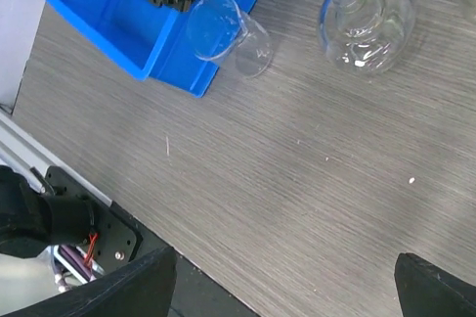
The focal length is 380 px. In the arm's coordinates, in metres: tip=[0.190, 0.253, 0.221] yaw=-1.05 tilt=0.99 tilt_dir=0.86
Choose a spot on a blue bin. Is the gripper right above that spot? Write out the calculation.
Blue bin: pixel (140, 34)
Spot straight below the gripper: (395, 244)
Offset right in the picture ~ -0.295 m
Offset up in the picture ~ 0.244 m
Picture right, in the arm's axes = (cos(yaw), sin(yaw)) = (cos(-1.05), sin(-1.05)) = (0.498, -0.867)
Picture up, in the arm's axes = (-sin(yaw), cos(yaw)) = (0.867, 0.498)
Move = offset right * picture right + offset up * picture up = -0.295 * (0.498, -0.867) + 0.244 * (0.867, 0.498) = (0.065, 0.377) m
Target = tip + move = (0.190, 0.253) + (0.065, 0.377) = (0.255, 0.630) m
Length of the move = sqrt(0.065**2 + 0.377**2) = 0.383 m
Lined up (within 0.02 m)? 0.383 >= 0.02, so no
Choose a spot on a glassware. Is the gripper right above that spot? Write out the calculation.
Glassware: pixel (225, 38)
Spot straight below the gripper: (395, 244)
Offset right in the picture ~ -0.140 m
Offset up in the picture ~ 0.186 m
Picture right, in the arm's axes = (cos(yaw), sin(yaw)) = (cos(-1.05), sin(-1.05)) = (0.498, -0.867)
Picture up, in the arm's axes = (-sin(yaw), cos(yaw)) = (0.867, 0.498)
Move = offset right * picture right + offset up * picture up = -0.140 * (0.498, -0.867) + 0.186 * (0.867, 0.498) = (0.092, 0.214) m
Target = tip + move = (0.190, 0.253) + (0.092, 0.214) = (0.282, 0.467) m
Length of the move = sqrt(0.092**2 + 0.214**2) = 0.233 m
Lined up (within 0.02 m)? 0.233 >= 0.02, so no
